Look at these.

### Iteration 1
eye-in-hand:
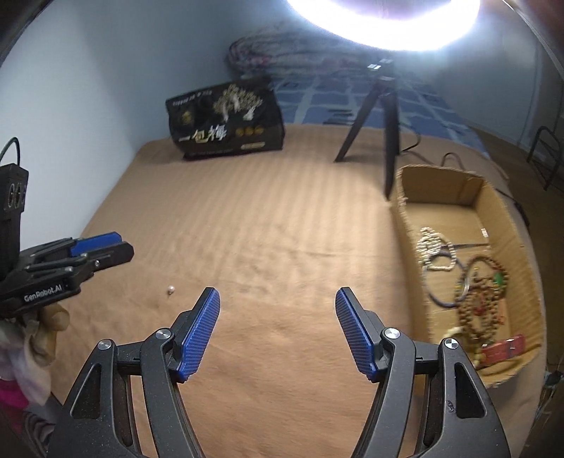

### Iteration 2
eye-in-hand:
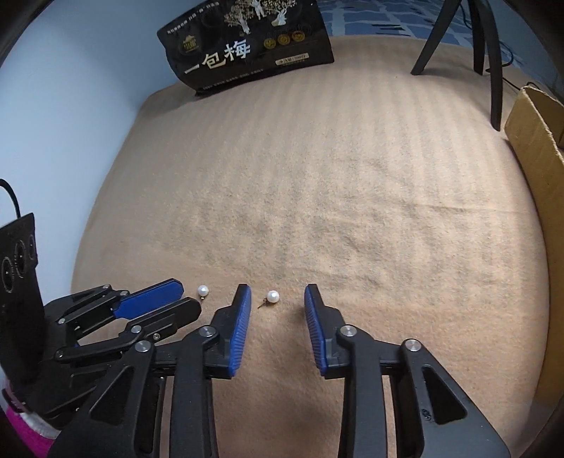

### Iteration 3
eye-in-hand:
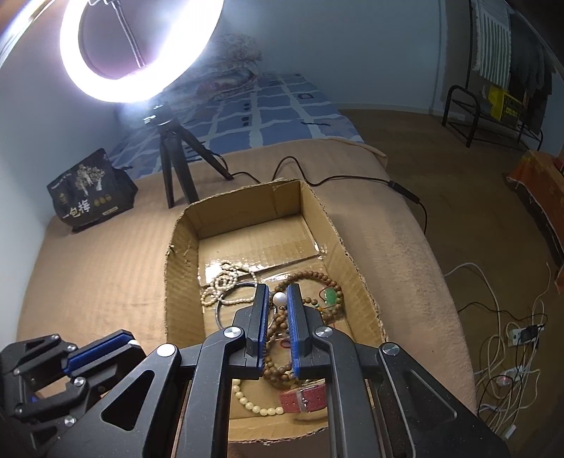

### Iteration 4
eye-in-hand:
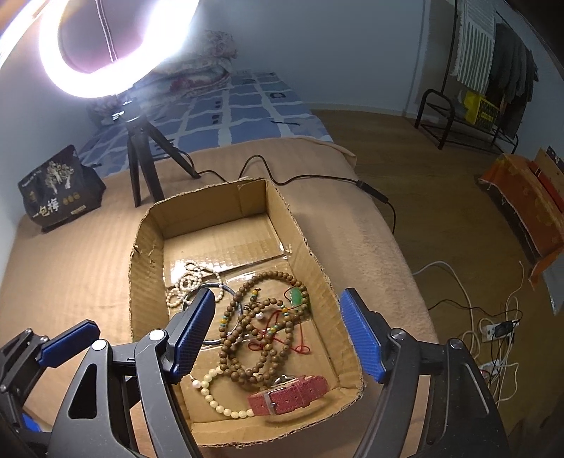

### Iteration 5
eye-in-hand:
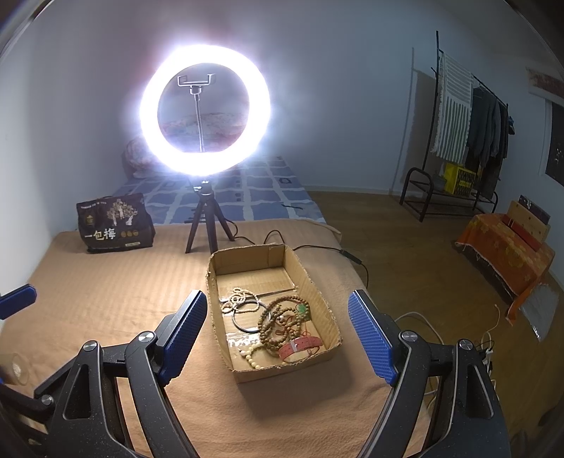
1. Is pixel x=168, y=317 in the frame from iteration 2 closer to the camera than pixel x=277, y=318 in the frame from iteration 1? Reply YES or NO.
YES.
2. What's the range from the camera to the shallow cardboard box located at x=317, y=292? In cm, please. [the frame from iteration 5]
35.6 centimeters.
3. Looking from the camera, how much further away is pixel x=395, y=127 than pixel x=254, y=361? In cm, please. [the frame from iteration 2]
2.3 centimeters.
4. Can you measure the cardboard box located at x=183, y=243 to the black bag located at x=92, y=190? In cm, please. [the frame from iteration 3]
31.2 centimeters.
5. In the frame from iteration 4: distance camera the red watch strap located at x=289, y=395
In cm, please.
12.0 centimeters.
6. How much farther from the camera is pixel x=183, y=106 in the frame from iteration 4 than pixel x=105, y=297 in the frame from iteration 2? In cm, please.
58.3 centimeters.
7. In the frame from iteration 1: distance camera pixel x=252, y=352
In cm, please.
19.8 centimeters.
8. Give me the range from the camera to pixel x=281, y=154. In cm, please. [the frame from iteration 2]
18.5 centimeters.
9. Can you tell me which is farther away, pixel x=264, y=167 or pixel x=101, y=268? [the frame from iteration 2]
Pixel x=101, y=268.
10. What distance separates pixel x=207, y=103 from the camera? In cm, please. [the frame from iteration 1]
35.0 centimeters.
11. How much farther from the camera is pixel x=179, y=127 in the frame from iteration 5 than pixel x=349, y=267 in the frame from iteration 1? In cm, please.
11.7 centimeters.
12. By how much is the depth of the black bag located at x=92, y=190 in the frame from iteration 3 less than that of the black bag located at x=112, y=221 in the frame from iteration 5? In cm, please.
12.9 centimeters.
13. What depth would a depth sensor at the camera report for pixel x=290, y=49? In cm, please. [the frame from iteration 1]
70.7 centimeters.
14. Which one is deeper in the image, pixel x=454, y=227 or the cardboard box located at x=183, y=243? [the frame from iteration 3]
Pixel x=454, y=227.
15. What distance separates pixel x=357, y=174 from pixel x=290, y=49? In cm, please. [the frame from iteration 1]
82.6 centimeters.
